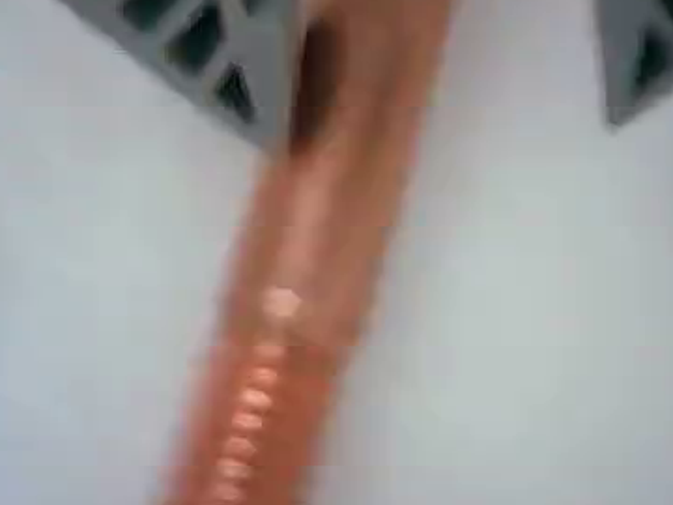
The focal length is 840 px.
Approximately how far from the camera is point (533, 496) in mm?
175

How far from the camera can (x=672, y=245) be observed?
15.7 cm

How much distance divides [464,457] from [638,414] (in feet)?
0.12

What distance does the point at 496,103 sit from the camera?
0.535 ft

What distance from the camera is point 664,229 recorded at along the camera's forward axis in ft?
0.52

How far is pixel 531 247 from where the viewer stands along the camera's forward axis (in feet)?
0.55

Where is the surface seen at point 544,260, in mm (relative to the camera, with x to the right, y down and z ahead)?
(40, 2, 166)

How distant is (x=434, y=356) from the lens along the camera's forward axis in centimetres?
17.8

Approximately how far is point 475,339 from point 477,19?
0.206ft

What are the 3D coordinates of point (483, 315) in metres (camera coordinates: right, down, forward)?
(0.030, 0.013, 0.172)

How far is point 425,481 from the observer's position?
18.4 cm

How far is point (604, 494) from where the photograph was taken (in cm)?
17.0

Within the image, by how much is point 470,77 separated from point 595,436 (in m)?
0.07

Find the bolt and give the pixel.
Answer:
(307, 305)

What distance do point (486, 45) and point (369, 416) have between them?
0.08 m
